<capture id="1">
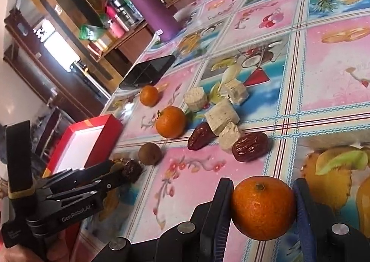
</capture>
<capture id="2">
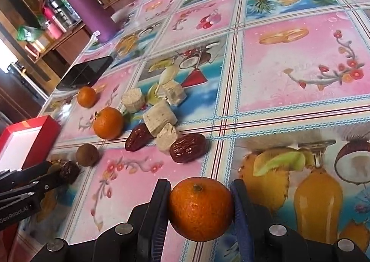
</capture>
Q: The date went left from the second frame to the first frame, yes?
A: No.
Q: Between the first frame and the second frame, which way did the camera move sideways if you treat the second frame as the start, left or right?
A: Left.
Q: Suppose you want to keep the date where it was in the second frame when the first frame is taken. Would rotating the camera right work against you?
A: No.
